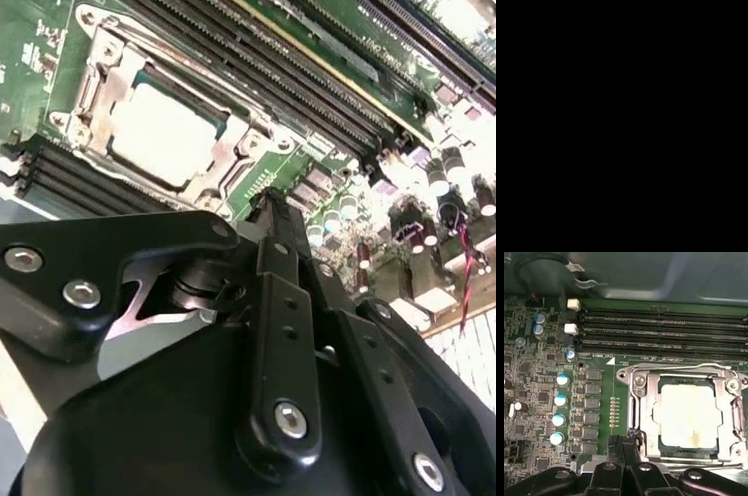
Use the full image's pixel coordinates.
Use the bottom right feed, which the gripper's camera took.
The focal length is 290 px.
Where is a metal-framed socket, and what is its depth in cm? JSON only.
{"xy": [643, 404], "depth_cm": 21.0}
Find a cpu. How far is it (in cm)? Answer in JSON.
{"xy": [687, 417], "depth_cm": 20.5}
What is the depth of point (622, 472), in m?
0.103
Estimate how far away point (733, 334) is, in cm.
23.0
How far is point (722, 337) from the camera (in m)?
0.230
